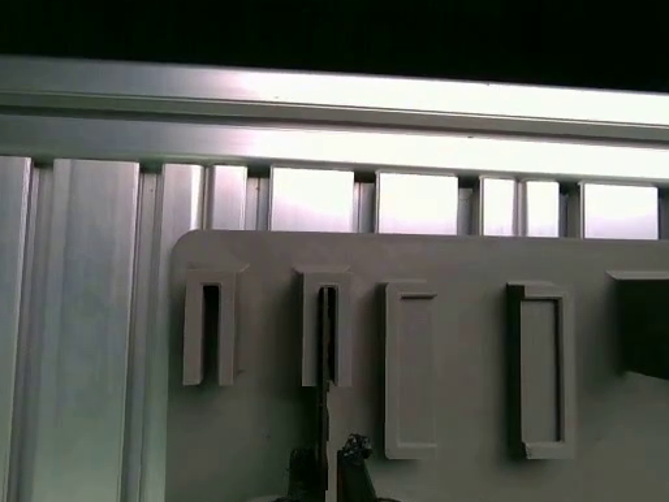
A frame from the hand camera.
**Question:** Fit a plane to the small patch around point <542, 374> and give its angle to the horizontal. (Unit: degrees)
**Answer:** roughly 3°

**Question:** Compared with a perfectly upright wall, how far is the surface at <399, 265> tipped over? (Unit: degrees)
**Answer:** roughly 88°

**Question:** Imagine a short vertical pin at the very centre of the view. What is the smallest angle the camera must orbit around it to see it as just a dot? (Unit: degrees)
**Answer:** roughly 8°

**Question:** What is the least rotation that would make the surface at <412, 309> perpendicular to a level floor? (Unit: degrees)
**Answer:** roughly 85°

